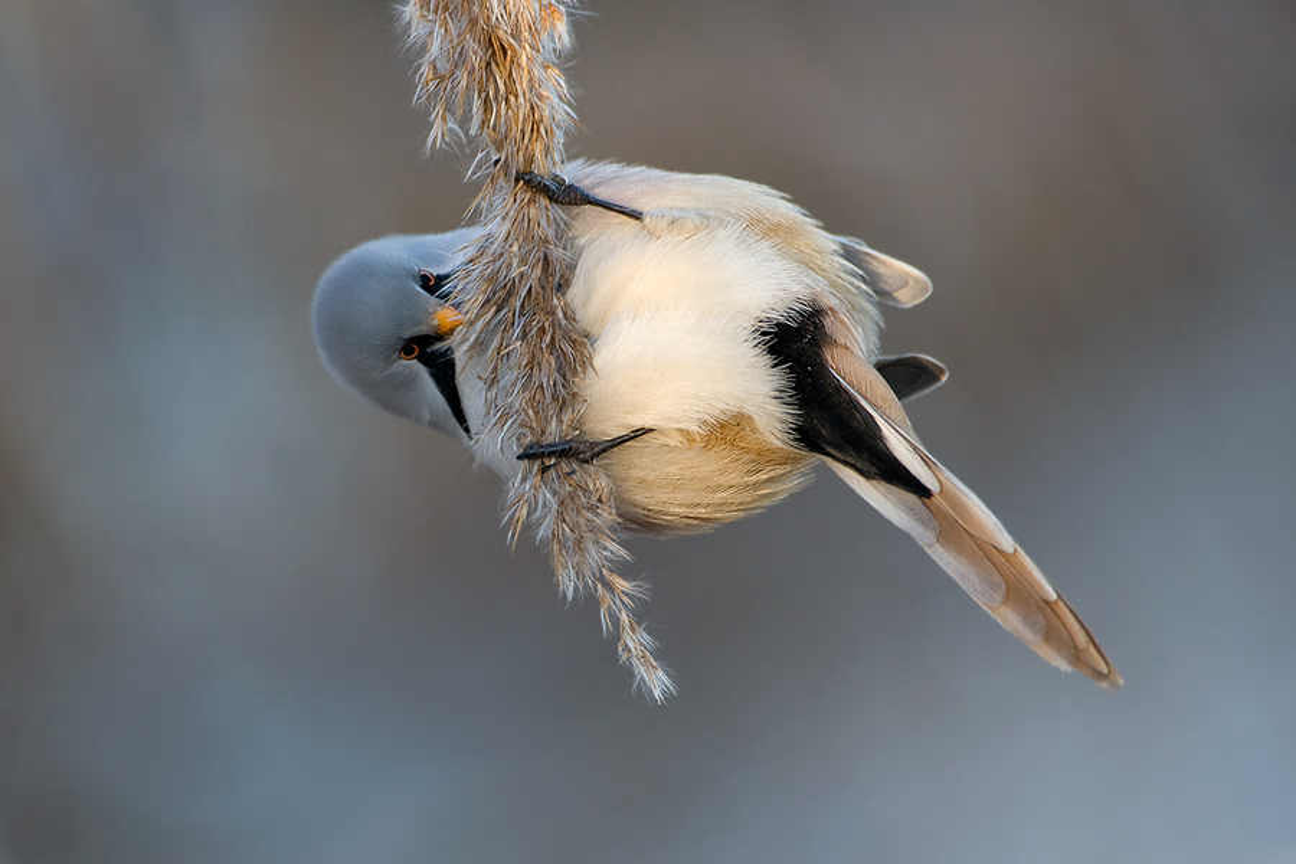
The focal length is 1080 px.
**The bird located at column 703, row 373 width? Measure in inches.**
Around 2.2 in

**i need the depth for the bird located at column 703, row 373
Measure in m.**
Around 0.164 m

